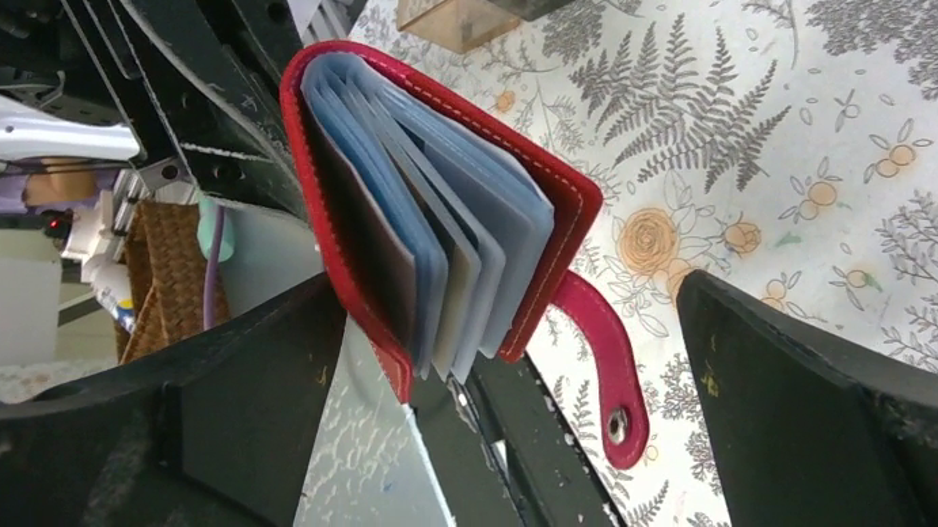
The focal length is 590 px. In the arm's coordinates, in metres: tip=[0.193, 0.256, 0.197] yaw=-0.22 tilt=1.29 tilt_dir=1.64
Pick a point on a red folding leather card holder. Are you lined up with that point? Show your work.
Red folding leather card holder: pixel (550, 279)
Spot straight below the gripper: (511, 279)
Gap right in the picture ~ 0.002 m
Gap up in the picture ~ 0.002 m
Picture right, in the arm's axes = (cos(yaw), sin(yaw)) = (cos(-0.22), sin(-0.22)) = (0.976, -0.218)
Picture up, in the arm's axes = (-sin(yaw), cos(yaw)) = (0.218, 0.976)
Move = gap right * picture right + gap up * picture up = 0.002 * (0.976, -0.218) + 0.002 * (0.218, 0.976) = (0.002, 0.002) m
Target = tip + move = (0.193, 0.256) + (0.002, 0.002) = (0.195, 0.258) m
Length of the move = sqrt(0.002**2 + 0.002**2) = 0.003 m
Lined up (within 0.02 m)? 0.003 < 0.02, so yes
